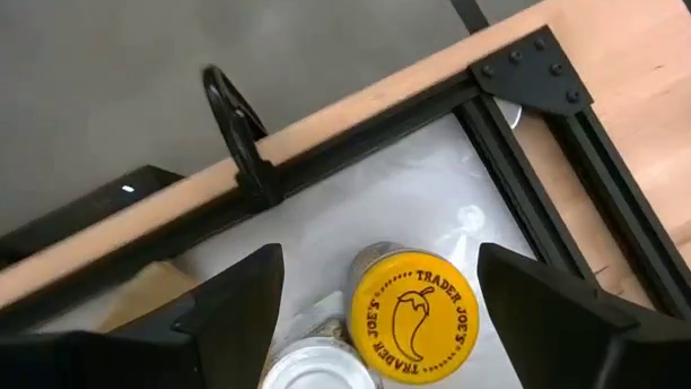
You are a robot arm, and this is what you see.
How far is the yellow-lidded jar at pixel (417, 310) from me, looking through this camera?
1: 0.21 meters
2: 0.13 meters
2
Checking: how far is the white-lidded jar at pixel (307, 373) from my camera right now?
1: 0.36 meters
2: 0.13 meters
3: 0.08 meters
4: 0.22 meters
2
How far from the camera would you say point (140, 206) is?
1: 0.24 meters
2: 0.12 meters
1
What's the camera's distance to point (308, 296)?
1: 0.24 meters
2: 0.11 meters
1
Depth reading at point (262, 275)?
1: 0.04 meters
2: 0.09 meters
2
